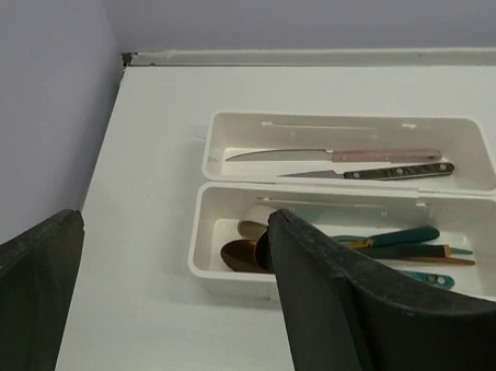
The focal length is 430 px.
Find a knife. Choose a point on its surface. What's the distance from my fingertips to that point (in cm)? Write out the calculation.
Where the fingertips would meet: pixel (173, 213), depth ≈ 14.9 cm
Knife: pixel (283, 154), depth ≈ 49.2 cm
Ahead = object depth − fingertip depth = 49.2 − 14.9 = 34.3 cm
Right of the fingertips ≈ 11.2 cm
Down from the fingertips ≈ -3.0 cm
Straight-line distance = √(ahead² + right² + down²) = √(34.3² + 11.2² + (-3.0)²) = 36.2 cm
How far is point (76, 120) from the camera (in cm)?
54.0
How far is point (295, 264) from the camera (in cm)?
11.7
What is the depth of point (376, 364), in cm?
6.6
